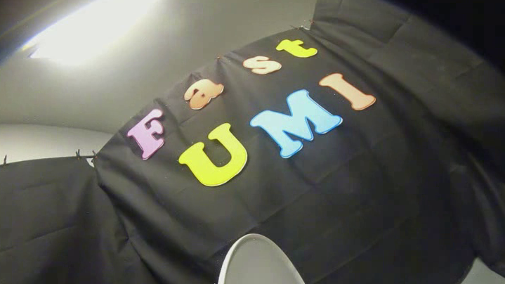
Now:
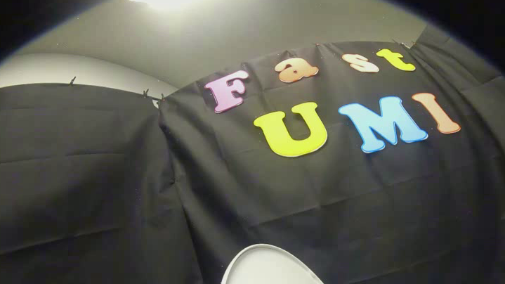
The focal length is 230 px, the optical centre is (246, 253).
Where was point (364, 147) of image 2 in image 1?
[283, 153]
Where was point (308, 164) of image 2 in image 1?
[237, 187]
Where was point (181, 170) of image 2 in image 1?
[130, 225]
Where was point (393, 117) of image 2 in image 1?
[304, 112]
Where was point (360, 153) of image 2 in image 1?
[281, 160]
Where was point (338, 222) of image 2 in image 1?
[281, 233]
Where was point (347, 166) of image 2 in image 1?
[272, 177]
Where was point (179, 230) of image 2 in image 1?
[147, 279]
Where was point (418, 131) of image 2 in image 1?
[331, 118]
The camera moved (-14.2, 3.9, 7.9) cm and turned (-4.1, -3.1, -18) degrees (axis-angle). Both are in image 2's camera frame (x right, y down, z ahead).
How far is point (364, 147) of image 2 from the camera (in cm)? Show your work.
Same point in image 1: (283, 153)
Lens distortion: too large to triangulate
Depth by eye ≈ 79.6 cm
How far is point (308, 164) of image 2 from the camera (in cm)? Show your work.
Same point in image 1: (237, 187)
Lens distortion: too large to triangulate
Depth by eye ≈ 88.3 cm
